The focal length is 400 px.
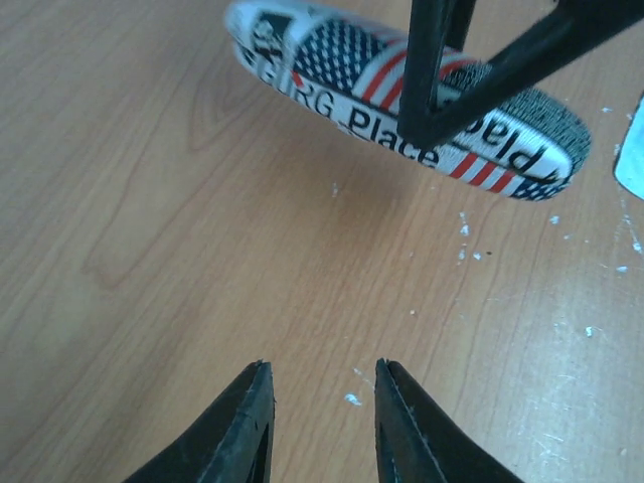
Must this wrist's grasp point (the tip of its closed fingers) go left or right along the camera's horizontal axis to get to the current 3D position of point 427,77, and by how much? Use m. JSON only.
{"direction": "right", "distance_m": 0.035}

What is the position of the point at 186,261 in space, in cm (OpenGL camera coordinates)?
(-7.0, -1.0, -20.8)

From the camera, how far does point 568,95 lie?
282 millimetres

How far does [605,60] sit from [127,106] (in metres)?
0.348

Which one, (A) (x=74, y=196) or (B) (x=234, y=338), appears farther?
(A) (x=74, y=196)

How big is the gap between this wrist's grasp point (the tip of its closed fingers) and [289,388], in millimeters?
101

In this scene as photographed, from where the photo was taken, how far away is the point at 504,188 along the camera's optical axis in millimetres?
158

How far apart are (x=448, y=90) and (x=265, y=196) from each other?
0.391 ft

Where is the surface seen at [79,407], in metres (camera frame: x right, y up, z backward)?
(-0.108, -0.075, -0.177)

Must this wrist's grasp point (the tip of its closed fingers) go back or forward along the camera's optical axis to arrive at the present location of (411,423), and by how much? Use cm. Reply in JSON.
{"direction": "back", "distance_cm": 2.9}

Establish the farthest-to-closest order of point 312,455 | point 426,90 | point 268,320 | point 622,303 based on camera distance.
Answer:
1. point 622,303
2. point 268,320
3. point 312,455
4. point 426,90

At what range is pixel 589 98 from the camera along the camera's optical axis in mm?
282

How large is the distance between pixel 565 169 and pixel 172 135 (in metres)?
0.206

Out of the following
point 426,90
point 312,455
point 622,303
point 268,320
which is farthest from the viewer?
point 622,303

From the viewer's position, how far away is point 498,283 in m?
0.219

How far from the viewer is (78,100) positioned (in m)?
0.241

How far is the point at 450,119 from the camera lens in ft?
0.442

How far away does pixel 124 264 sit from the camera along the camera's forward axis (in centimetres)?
20.4

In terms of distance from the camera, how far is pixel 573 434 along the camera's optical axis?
7.55 inches

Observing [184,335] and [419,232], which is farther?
[419,232]

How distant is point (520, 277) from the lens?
222 mm

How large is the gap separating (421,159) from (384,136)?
0.018 metres

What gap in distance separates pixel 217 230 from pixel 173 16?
0.171 metres

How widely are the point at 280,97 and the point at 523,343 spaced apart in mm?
206

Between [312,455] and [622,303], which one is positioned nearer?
[312,455]

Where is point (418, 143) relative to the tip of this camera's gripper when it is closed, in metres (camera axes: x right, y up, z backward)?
(0.036, 0.072, -0.052)

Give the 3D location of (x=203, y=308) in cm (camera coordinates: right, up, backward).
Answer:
(-5.8, -3.3, -19.9)
